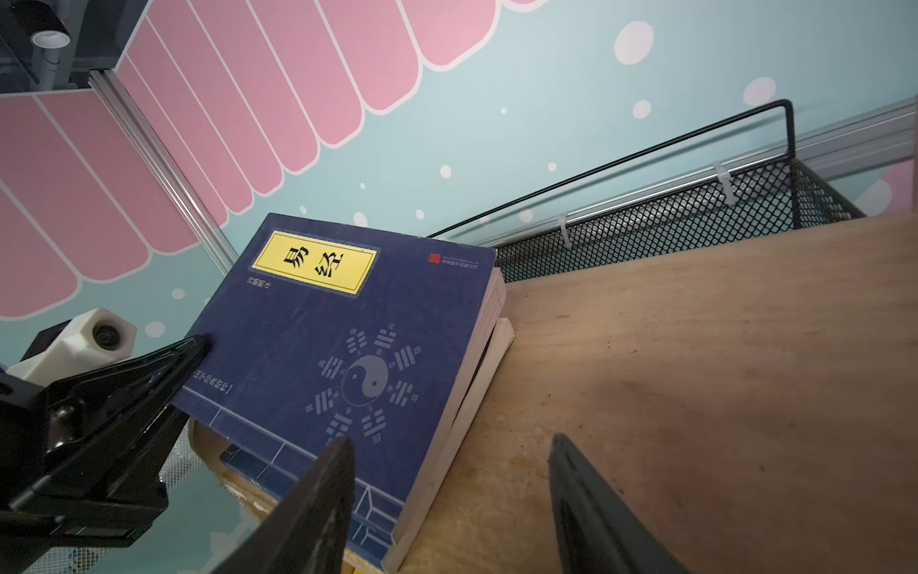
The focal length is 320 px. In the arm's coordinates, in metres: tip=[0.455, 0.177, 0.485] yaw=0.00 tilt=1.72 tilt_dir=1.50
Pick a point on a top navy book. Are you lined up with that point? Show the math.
Top navy book: at (336, 321)
Spot straight below the gripper: (501, 560)
Gap right in the image ≈ -0.058 m
Gap up in the image ≈ 0.093 m
Image right, in the arm's axes = (cos(yaw), sin(yaw)) = (cos(0.00), sin(0.00)) = (1.000, 0.000)
Image up, in the arm's axes = (-sin(yaw), cos(yaw)) = (0.000, 1.000)
Move = gap right · image right + gap up · image up = -0.058 · (1.000, 0.000) + 0.093 · (0.000, 1.000) = (-0.058, 0.093) m
Goal = tip + move = (0.455, 0.177) + (-0.058, 0.093) = (0.397, 0.270) m
Length of the move = √((-0.058)² + 0.093²) = 0.110 m
Lined up (within 0.02 m)? 0.110 ≥ 0.02, so no
